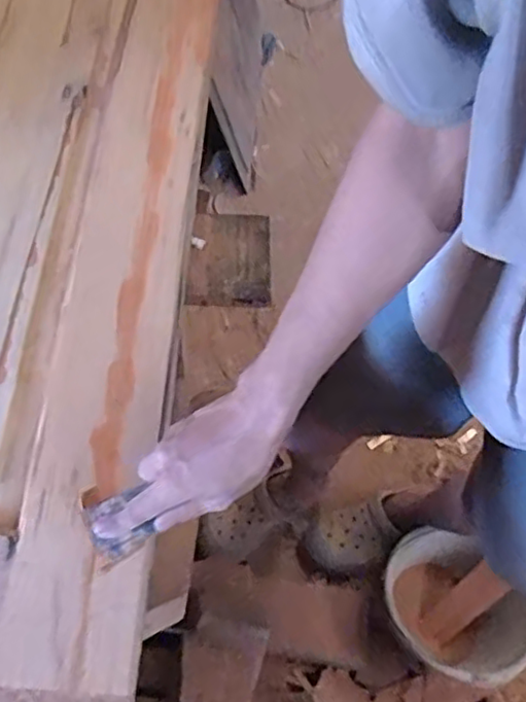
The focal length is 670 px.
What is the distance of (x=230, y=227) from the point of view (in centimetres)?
75.6

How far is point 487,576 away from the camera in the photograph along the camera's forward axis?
122.6 cm

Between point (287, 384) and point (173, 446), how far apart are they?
0.334ft

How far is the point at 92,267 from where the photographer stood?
645 mm

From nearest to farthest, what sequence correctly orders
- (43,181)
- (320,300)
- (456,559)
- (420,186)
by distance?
1. (420,186)
2. (320,300)
3. (43,181)
4. (456,559)

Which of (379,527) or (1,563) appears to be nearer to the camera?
(1,563)

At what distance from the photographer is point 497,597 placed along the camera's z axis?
3.970 feet

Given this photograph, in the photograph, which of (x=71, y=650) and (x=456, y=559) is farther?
(x=456, y=559)

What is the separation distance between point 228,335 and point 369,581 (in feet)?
1.822

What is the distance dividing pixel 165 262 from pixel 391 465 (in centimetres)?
84.6

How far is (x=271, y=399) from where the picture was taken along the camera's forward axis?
0.475m

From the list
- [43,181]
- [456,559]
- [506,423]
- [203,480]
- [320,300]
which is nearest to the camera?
[320,300]

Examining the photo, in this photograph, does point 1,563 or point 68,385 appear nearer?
point 1,563

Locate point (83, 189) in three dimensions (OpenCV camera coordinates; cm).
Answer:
(-18.9, -17.0, 68.4)

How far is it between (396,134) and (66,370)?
369mm

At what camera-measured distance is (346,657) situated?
124.2cm

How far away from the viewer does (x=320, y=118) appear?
191.1cm

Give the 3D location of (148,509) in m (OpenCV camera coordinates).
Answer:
(-0.085, 0.116, 0.505)

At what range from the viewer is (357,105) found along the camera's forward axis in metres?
1.975

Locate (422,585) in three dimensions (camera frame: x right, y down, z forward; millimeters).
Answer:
(290, 422, 1265)

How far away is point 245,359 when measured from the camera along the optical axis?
4.801 ft

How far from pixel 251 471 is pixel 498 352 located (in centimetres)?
21.9

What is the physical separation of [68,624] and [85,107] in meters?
0.533
